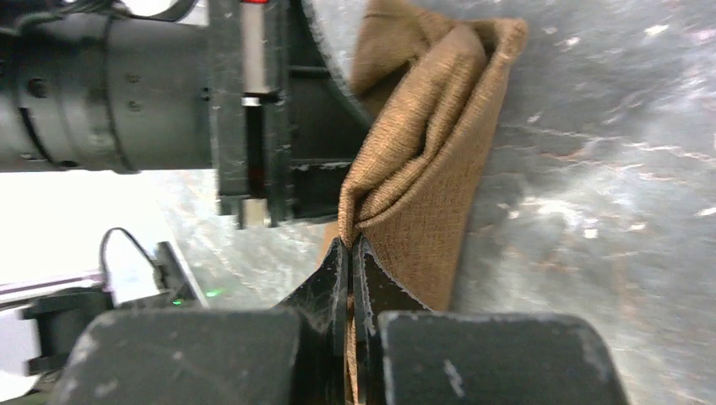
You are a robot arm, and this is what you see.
(1) What margin of depth does the point at (x=308, y=245) have over the point at (x=89, y=128)? Use a full sentence.
Solution: Subtracting the depth of the point at (x=89, y=128) from that of the point at (x=308, y=245) gives 0.154 meters.
(2) Need depth of the point at (x=667, y=200) from the camera. Use a full sentence.
Solution: The camera is separated from the point at (x=667, y=200) by 0.129 meters.
(3) I need the actual distance from the point at (x=308, y=245) to the point at (x=89, y=128), not the on-screen one. Use a full sentence.
Solution: From the point at (x=308, y=245) to the point at (x=89, y=128) it is 0.172 meters.
(4) What's the camera's distance to the point at (x=100, y=161)? Use a full sentence.
Solution: The camera sees the point at (x=100, y=161) at a depth of 0.129 meters.
(5) Is the gap between the camera and the point at (x=626, y=107) smaller than 0.2 meters? True or false?
Solution: true
